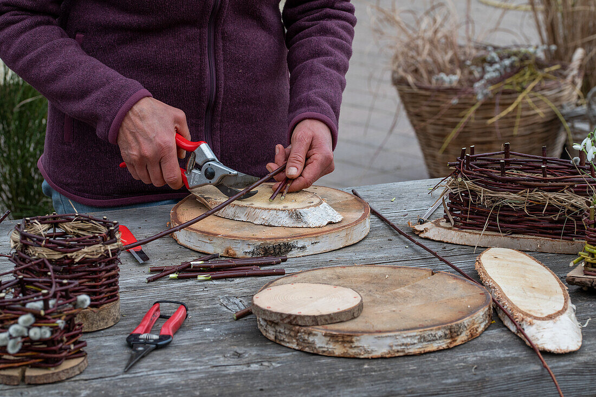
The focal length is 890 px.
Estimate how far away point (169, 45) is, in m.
1.435
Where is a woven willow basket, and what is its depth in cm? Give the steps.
Pixel: (476, 129)
Endpoints: (413, 126), (576, 99)
Size in pixels = √((576 - 413)² + (126 - 99)²) = 165 px
True size ≈ 44.3 cm
Depth = focal length · true size / size in pixels = 890 · 44.3 / 165 = 239.0 cm
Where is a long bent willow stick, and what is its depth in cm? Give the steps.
Pixel: (206, 213)
Endpoints: (123, 249), (284, 169)
Size in pixels = √((284 - 123)² + (249 - 169)²) = 180 px
True size ≈ 25.6 cm
Depth = focal length · true size / size in pixels = 890 · 25.6 / 180 = 126.6 cm
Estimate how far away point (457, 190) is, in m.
1.290
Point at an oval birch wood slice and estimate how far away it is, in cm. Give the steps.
Pixel: (389, 313)
Endpoints: (257, 322), (491, 306)
Size in pixels = √((491 - 257)² + (322 - 306)²) = 235 px
True size ≈ 26.7 cm
Depth = focal length · true size / size in pixels = 890 · 26.7 / 235 = 101.1 cm
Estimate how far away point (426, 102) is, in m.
2.397
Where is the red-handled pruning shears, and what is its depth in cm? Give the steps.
Pixel: (210, 170)
Endpoints: (121, 163), (256, 193)
Size in pixels = √((256 - 121)² + (193 - 163)²) = 138 px
True size ≈ 20.7 cm
Depth = focal length · true size / size in pixels = 890 · 20.7 / 138 = 133.5 cm
